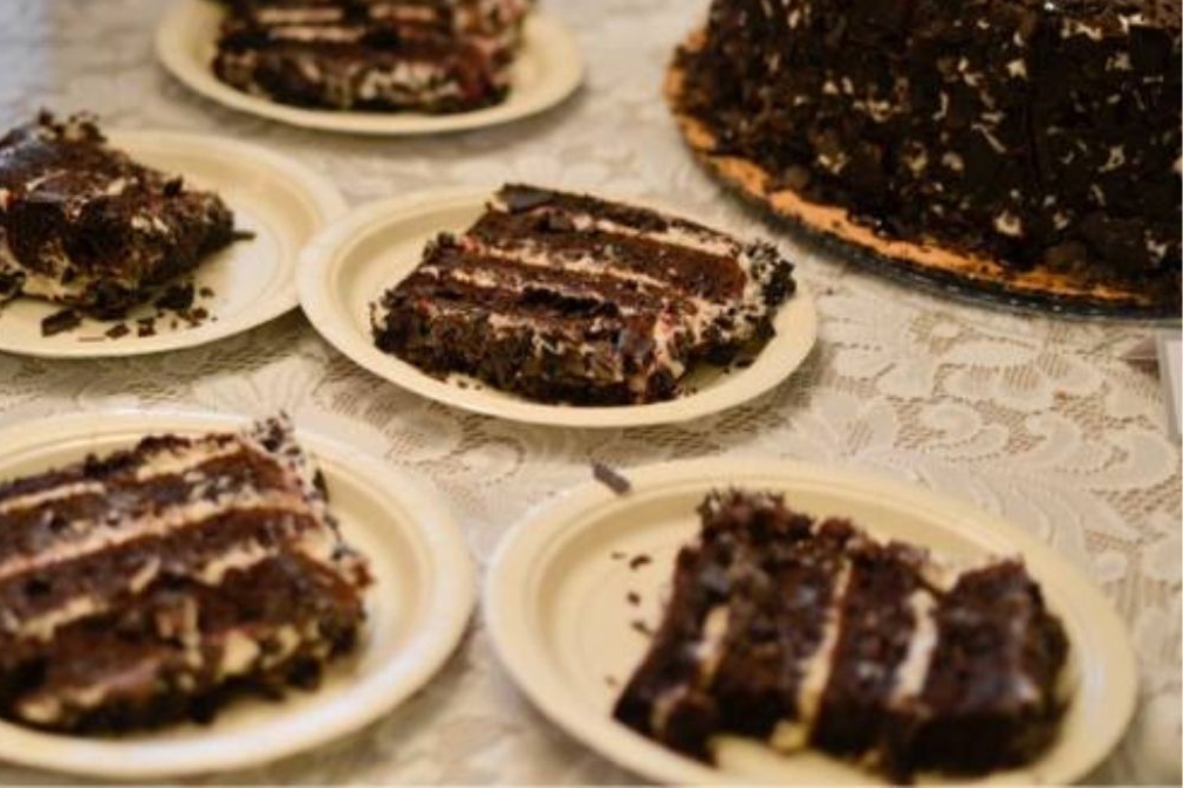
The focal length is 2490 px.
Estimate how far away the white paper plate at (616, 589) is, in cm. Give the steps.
Edges: (484, 617), (1127, 629)
Physical size ~ 18.6 cm
Apparent size = sqrt((1127 - 484)**2 + (629 - 617)**2) = 643 px
Distance from the camera = focal length * physical size / apparent size = 2490 * 18.6 / 643 = 72.0 cm
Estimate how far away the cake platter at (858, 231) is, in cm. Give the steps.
Edges: (671, 54), (1177, 315)
Physical size ~ 20.4 cm
Apparent size = sqrt((1177 - 671)**2 + (315 - 54)**2) = 569 px
Distance from the camera = focal length * physical size / apparent size = 2490 * 20.4 / 569 = 89.3 cm
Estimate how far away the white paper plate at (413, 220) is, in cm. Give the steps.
Edges: (307, 242), (774, 389)
Physical size ~ 16.6 cm
Apparent size = sqrt((774 - 307)**2 + (389 - 242)**2) = 490 px
Distance from the camera = focal length * physical size / apparent size = 2490 * 16.6 / 490 = 84.4 cm
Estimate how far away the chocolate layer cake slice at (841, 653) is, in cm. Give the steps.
Edges: (662, 610), (1062, 721)
Physical size ~ 11.3 cm
Apparent size = sqrt((1062 - 662)**2 + (721 - 610)**2) = 415 px
Distance from the camera = focal length * physical size / apparent size = 2490 * 11.3 / 415 = 67.8 cm
